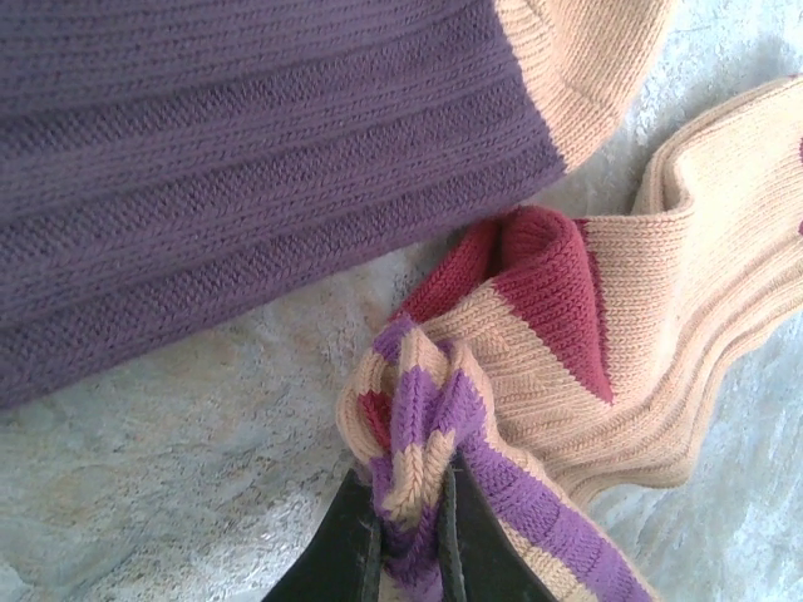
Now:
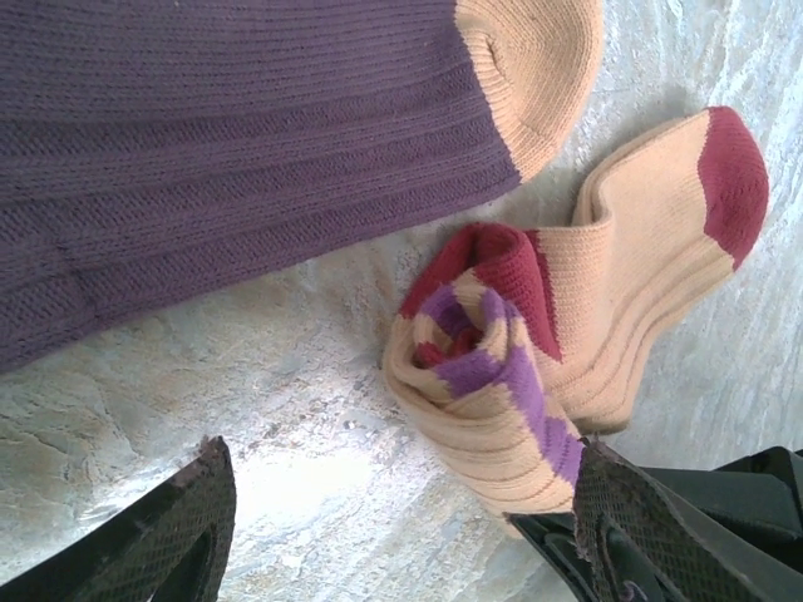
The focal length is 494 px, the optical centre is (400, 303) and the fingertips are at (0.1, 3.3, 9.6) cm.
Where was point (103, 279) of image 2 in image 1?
out of view
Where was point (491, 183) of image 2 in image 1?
[522, 177]
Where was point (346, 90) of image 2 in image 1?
[300, 52]
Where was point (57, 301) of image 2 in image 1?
out of view
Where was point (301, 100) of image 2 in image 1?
[226, 72]
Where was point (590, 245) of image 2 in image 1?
[663, 241]
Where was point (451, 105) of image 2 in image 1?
[460, 65]
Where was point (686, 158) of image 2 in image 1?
[788, 133]
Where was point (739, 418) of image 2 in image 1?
out of view
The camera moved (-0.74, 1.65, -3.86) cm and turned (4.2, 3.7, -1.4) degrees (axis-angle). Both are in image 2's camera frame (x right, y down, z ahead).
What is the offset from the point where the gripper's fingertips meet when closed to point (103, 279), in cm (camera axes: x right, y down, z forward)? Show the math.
In image 1: out of view, so can't triangulate
Estimated depth ≈ 9.4 cm
Right of the camera = (x - centre x) · depth / focal length = (103 - 400) · 9.4 / 494 = -5.7 cm
Down from the camera = (y - centre y) · depth / focal length = (279 - 303) · 9.4 / 494 = -0.5 cm
Offset = (right, down, depth) - fingertips = (-5.7, -0.5, 9.4) - (0.1, 3.3, 9.6) = (-5.8, -3.8, -0.2) cm
Between the fingers? no
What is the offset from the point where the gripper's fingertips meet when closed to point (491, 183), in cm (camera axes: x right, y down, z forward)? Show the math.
In image 1: (522, 177)
Lens distortion: small
With the camera's turn undone = (522, 177) rotated by (-4.2, -3.7, 1.4) degrees = (490, 219)
Disparity in y = 219 - 183 = 36 px
Pixels from centre = 219 - 303 = -84 px
Depth = (focal length · move down - pixels from centre · move ahead) / disparity = (494 · 1.65 - (-84) · (-3.86)) / 36 = (815.1 - 324.24) / 36 = 490.86 / 36 = 13.6 cm
Right of the camera = (x - centre x) · depth / focal length = (491 - 400) · 13.6 / 494 = 2.5 cm
Down from the camera = (y - centre y) · depth / focal length = (183 - 303) · 13.6 / 494 = -3.3 cm
Offset = (right, down, depth) - fingertips = (2.5, -3.3, 13.6) - (0.1, 3.3, 9.6) = (2.4, -6.6, 4.0) cm
Between the fingers? no
